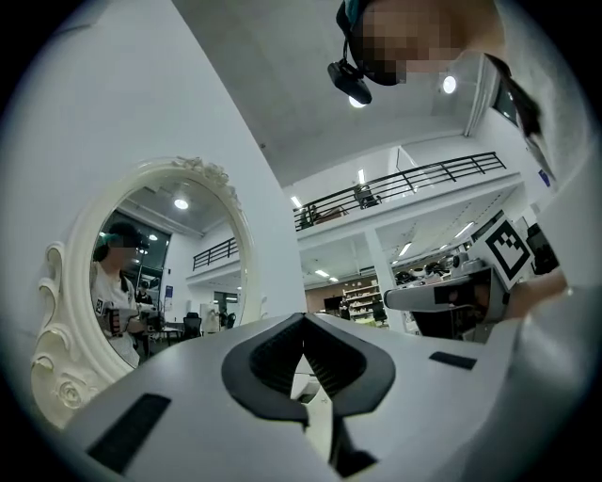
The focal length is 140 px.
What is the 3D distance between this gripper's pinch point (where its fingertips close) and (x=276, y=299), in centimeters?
56.4

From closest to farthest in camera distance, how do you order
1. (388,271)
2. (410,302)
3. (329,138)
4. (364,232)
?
1. (410,302)
2. (388,271)
3. (364,232)
4. (329,138)

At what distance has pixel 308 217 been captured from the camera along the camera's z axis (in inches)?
156.36

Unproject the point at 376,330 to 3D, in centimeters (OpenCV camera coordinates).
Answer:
(4.5, 5.3, 7.0)

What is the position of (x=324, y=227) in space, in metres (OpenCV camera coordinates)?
(0.584, -0.368, 3.376)

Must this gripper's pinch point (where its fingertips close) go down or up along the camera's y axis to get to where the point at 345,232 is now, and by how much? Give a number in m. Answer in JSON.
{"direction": "up", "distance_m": 0.277}

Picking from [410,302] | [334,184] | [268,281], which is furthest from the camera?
[334,184]

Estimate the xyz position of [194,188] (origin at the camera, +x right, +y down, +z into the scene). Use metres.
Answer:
(-0.363, -0.184, 0.399)

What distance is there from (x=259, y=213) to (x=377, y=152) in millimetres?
5299

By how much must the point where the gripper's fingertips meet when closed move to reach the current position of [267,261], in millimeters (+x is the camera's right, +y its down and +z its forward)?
(-165, 35, 547)

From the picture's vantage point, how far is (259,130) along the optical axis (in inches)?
138.29

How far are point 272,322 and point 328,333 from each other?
1.53 inches

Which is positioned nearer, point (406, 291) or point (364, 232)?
point (406, 291)

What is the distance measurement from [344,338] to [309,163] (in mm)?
5202

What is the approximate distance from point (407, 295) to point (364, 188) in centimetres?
414.8

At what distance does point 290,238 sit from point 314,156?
4.263 m

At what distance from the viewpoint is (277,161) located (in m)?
4.419

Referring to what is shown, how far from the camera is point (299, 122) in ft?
11.275

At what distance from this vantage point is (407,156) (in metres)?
3.595

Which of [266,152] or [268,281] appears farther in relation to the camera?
[266,152]

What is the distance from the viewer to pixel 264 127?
11.365 ft

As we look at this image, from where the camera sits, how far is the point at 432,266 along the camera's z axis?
6.850ft

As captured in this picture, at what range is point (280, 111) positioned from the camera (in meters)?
3.138

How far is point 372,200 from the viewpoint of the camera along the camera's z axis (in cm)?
344.7

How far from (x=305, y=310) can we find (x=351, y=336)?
39.06 inches

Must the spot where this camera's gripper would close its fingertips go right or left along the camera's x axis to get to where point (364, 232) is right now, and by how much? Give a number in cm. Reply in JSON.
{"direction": "right", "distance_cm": 142.5}
